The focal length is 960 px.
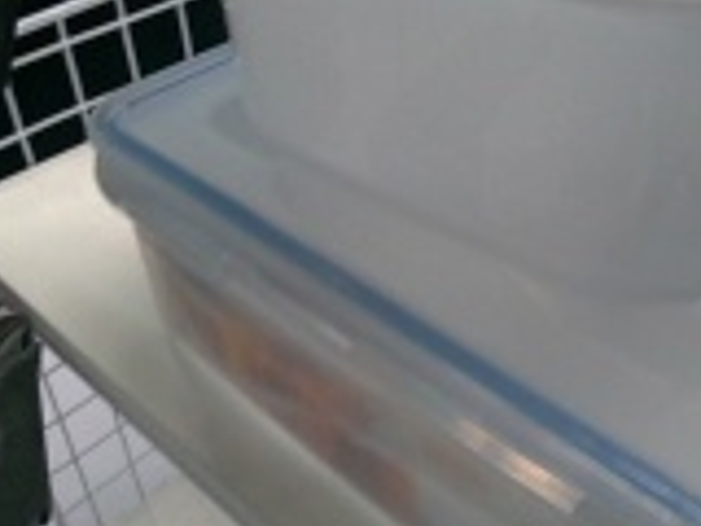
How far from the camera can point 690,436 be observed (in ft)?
0.448

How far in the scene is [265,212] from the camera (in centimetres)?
19.0

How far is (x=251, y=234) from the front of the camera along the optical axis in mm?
187

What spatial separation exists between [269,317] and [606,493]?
0.081 metres

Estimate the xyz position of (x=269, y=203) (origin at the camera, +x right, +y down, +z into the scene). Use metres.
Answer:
(-0.016, -0.012, 0.191)

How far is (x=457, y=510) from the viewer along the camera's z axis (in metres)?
0.178

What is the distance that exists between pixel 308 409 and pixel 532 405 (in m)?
0.075

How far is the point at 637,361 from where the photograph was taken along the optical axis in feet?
0.489

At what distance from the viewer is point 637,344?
0.499 feet

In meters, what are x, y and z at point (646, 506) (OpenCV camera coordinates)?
(0.041, 0.034, 0.130)

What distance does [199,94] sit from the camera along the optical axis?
0.758ft

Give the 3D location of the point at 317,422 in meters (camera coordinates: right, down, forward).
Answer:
(-0.007, 0.036, 0.210)

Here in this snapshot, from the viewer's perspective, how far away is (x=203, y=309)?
230 millimetres

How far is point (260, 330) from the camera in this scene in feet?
0.675
